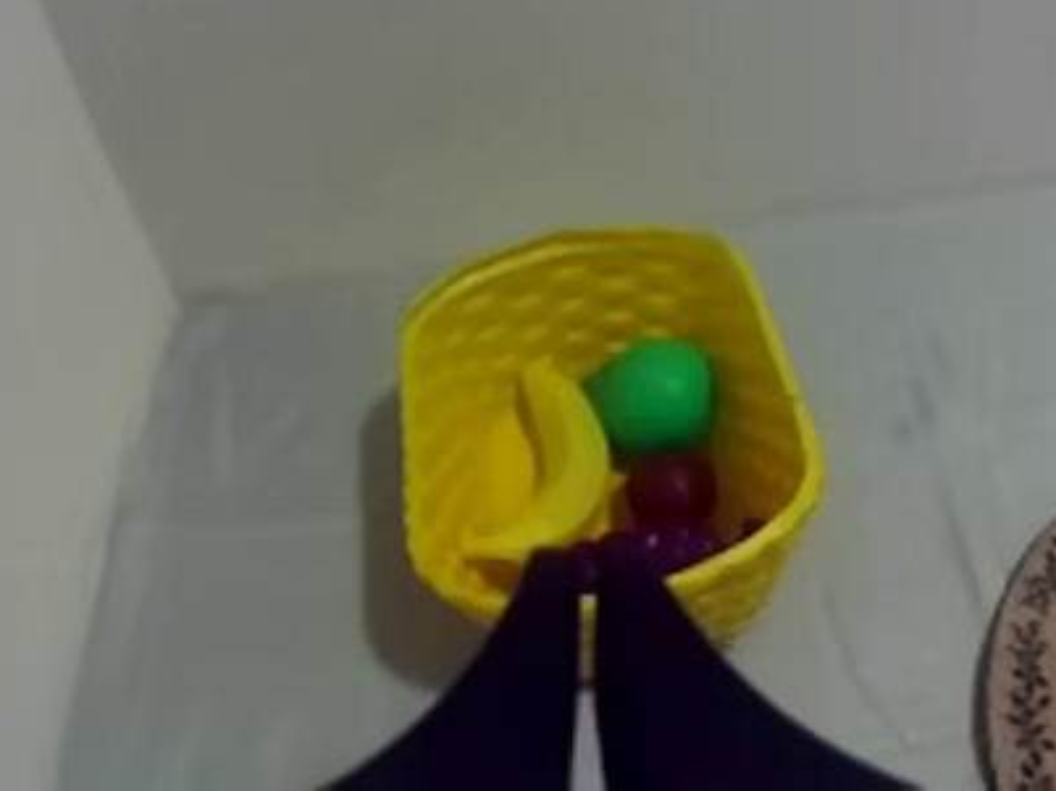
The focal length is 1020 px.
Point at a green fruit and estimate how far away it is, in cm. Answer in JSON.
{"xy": [650, 387], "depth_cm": 55.0}
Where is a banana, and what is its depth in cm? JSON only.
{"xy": [558, 511], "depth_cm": 53.0}
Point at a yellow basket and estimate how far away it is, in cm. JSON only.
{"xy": [584, 293], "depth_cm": 58.6}
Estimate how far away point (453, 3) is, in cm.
61.8
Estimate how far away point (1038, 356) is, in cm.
57.5
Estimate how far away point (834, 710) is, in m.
0.445
